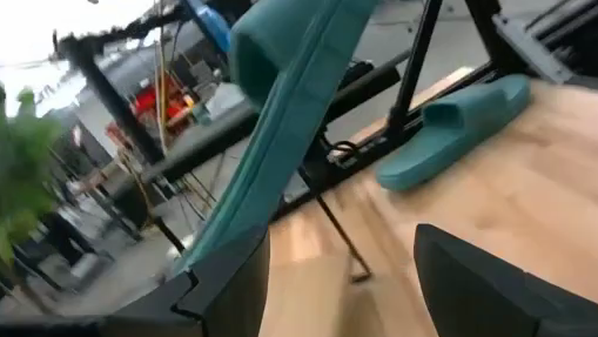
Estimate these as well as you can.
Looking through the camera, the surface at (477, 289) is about 7.2 centimeters away.
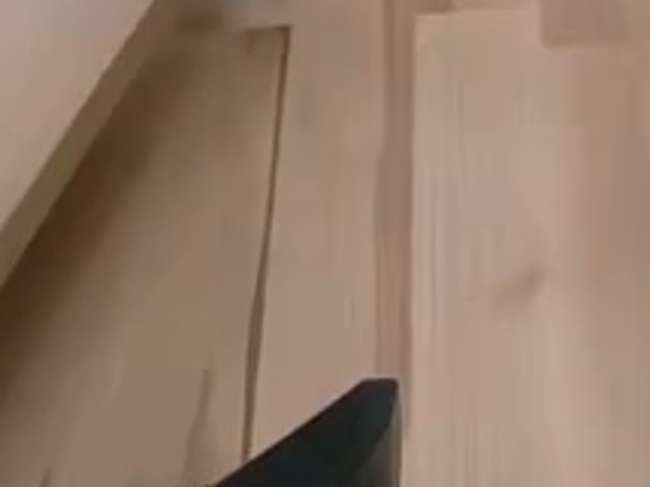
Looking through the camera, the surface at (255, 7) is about 36.0 centimeters away.
